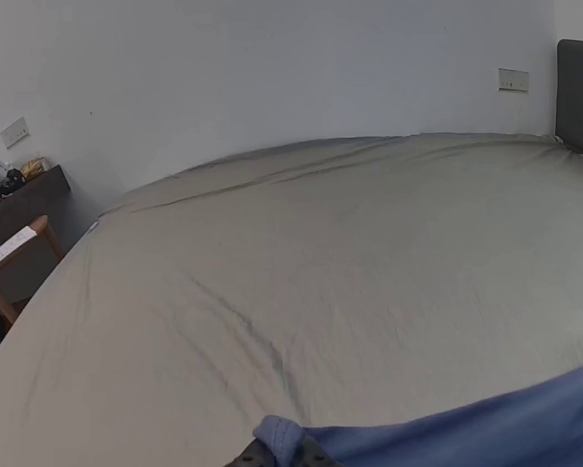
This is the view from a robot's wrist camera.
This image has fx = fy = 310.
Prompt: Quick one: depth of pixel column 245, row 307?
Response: Approx. 0.462 meters

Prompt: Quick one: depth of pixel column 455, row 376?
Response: Approx. 0.296 meters

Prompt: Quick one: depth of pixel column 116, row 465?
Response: Approx. 0.251 meters

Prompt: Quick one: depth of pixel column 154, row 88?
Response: Approx. 1.088 meters

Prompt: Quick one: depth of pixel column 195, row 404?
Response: Approx. 0.319 meters

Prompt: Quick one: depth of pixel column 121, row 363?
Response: Approx. 0.396 meters

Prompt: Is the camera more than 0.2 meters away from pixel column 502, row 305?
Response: Yes

